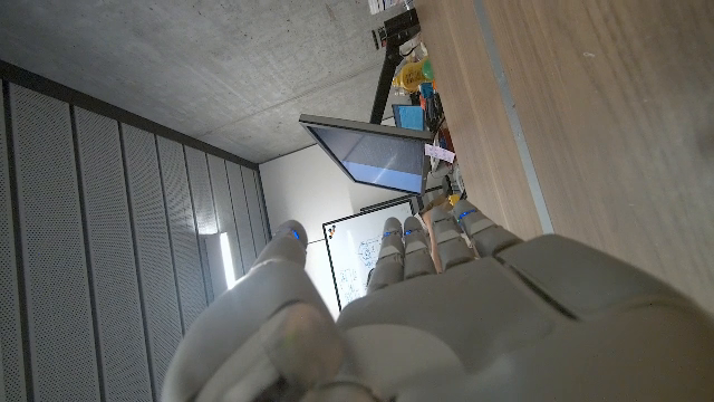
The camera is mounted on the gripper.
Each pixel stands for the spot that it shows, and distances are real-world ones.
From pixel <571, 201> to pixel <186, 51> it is 157 centimeters.
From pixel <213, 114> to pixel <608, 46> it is 197 centimeters.
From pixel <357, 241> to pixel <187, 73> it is 149 centimeters.
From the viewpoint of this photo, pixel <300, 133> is 223 centimeters away.
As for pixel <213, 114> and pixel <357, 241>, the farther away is pixel <357, 241>.
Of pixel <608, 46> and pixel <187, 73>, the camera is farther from pixel <187, 73>.
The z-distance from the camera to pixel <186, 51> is 118 centimeters.
